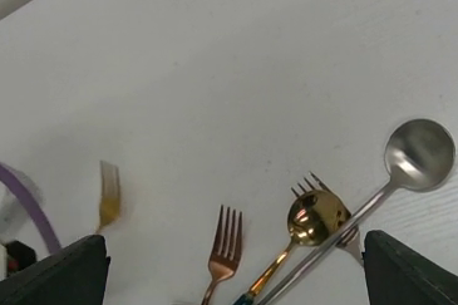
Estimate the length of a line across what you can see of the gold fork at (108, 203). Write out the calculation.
True size ≈ 5.8 cm
Endpoints: (107, 226), (112, 164)
Size in pixels = √((112 - 107)² + (226 - 164)²) = 62 px
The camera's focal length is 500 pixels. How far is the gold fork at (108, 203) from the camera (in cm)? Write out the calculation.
Depth = focal length · true size / size in pixels = 500 · 5.8 / 62 = 46.8 cm
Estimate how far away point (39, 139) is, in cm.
51.3
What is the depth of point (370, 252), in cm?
14.0
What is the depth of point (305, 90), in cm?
40.7
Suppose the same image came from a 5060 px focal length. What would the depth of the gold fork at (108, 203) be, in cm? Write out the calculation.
Depth = focal length · true size / size in pixels = 5060 · 5.8 / 62 = 473.4 cm
